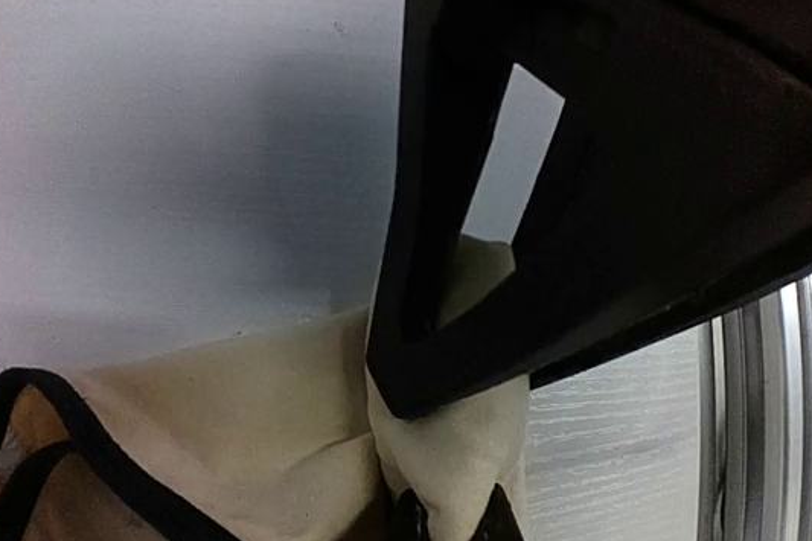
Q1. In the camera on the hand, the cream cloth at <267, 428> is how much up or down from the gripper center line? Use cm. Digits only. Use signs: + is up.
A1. 1.2

